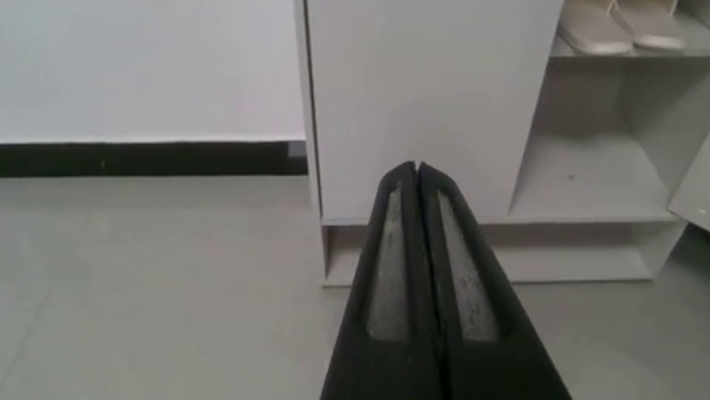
I want the one farther from the camera, the spot at pixel (16, 365) or the spot at pixel (213, 117). Answer in a sentence.
Given the spot at pixel (16, 365) and the spot at pixel (213, 117), the farther one from the lens is the spot at pixel (213, 117).

Give the depth of the spot at pixel (19, 144) relative to the camera. Answer in inches. Answer in a sentence.
Looking through the camera, the spot at pixel (19, 144) is about 32.7 inches away.

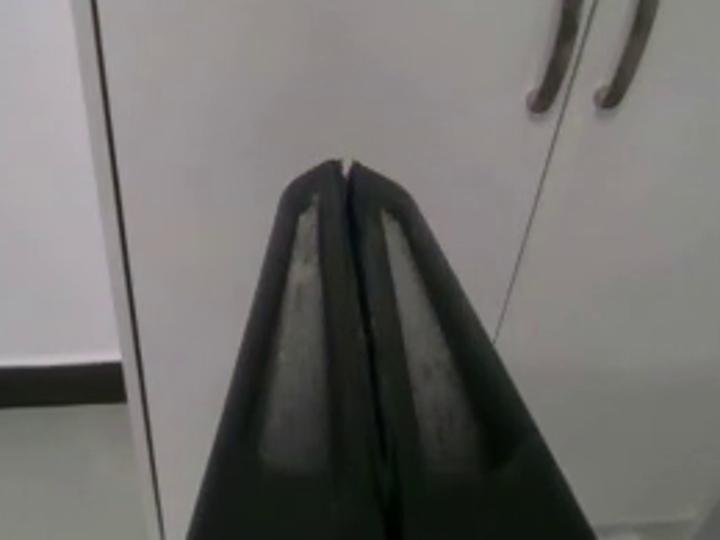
I want the one farther from the camera, the spot at pixel (12, 181) or the spot at pixel (87, 366). Answer in a sentence.
Given the spot at pixel (12, 181) and the spot at pixel (87, 366), the farther one from the lens is the spot at pixel (87, 366).

Give the depth of the spot at pixel (148, 225) relative to the camera. Answer in inches. Answer in a sentence.
Looking through the camera, the spot at pixel (148, 225) is about 17.8 inches away.

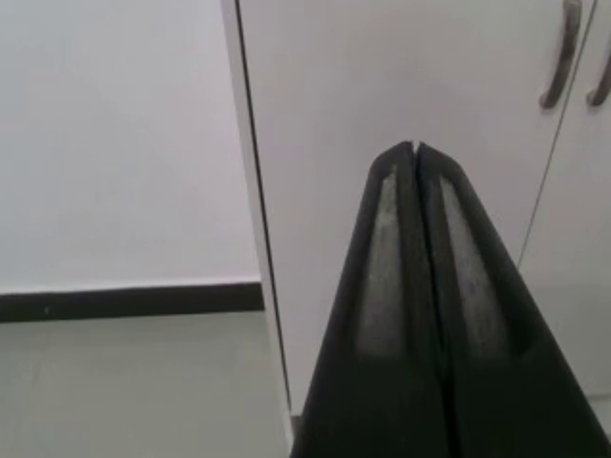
I want the one farther from the camera, the spot at pixel (192, 361) or the spot at pixel (67, 45). Answer in a sentence.
Given the spot at pixel (192, 361) and the spot at pixel (67, 45), the farther one from the lens is the spot at pixel (192, 361).

Give the depth of the spot at pixel (230, 274) relative to the camera. Answer in inches. Answer in a sentence.
Looking through the camera, the spot at pixel (230, 274) is about 37.0 inches away.

